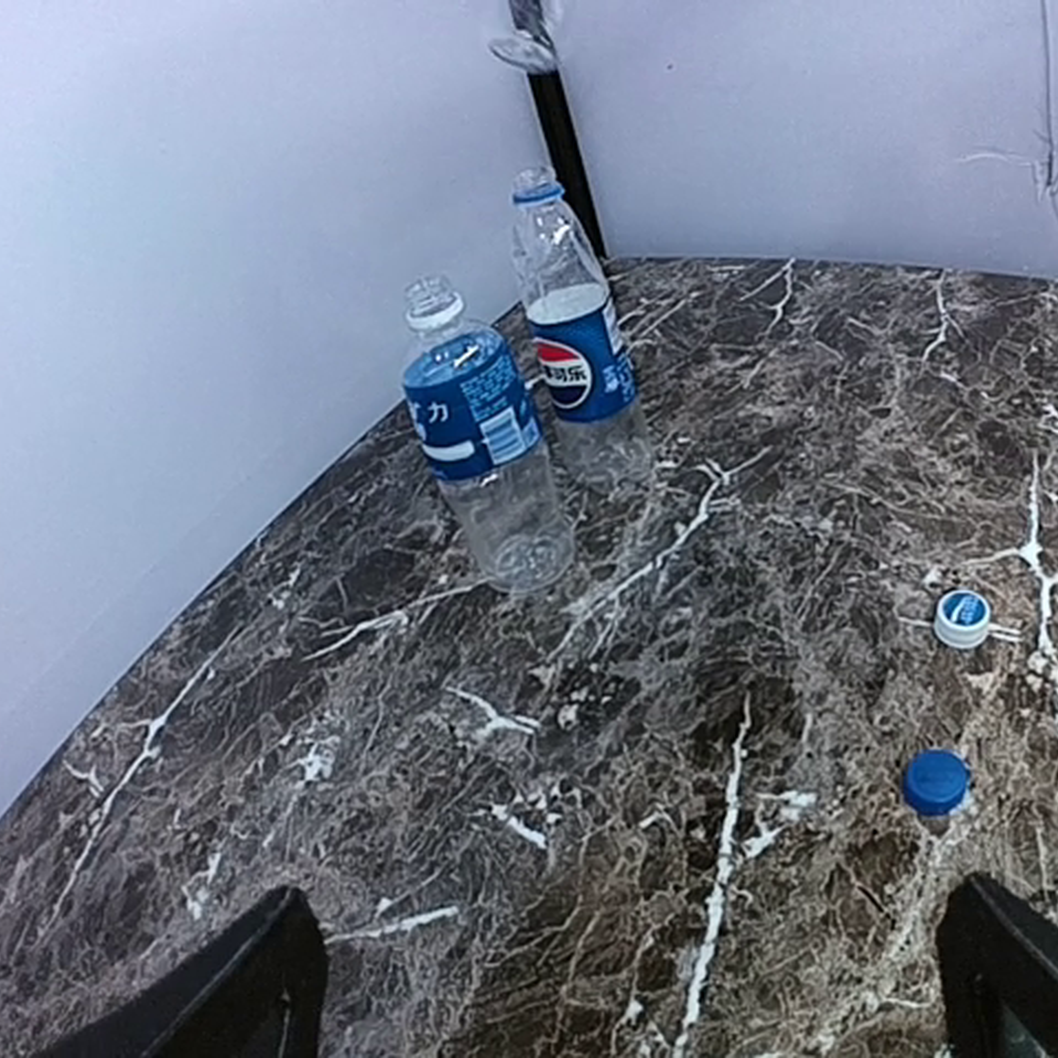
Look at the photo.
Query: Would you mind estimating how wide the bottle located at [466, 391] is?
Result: ~2.6 inches
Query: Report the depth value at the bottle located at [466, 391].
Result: ~15.6 inches
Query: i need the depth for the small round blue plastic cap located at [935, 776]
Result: ~12.5 inches
